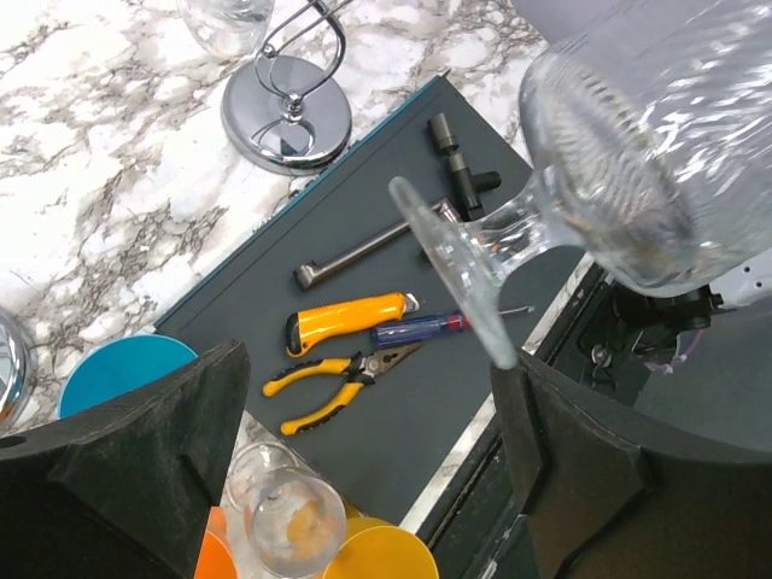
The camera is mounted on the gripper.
Prompt: If the robot kept only the right half of the image, would the blue cup still be visible?
(1) no
(2) yes
Response: (1) no

Prompt: Moving sideways, through which edge could the blue cup leave the frame only after the longer trip: left or right?
(1) left
(2) right
Response: (2) right

